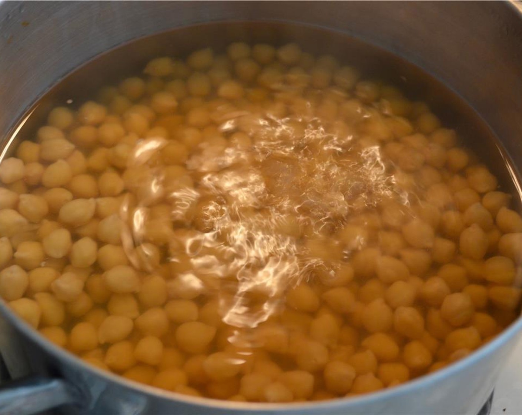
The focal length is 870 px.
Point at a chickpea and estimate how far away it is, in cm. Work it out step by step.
Pixel: (222, 365)
Edge pixels: (203, 367), (244, 362)
Apparent span = √((244 - 203)² + (367 - 362)²) = 41 px
True span ≈ 1.4 cm
Distance from the camera = focal length × true span / apparent span = 870 × 1.4 / 41 = 29.7 cm
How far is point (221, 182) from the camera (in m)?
0.34
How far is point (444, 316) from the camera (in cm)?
30.8
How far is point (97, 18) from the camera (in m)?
0.37
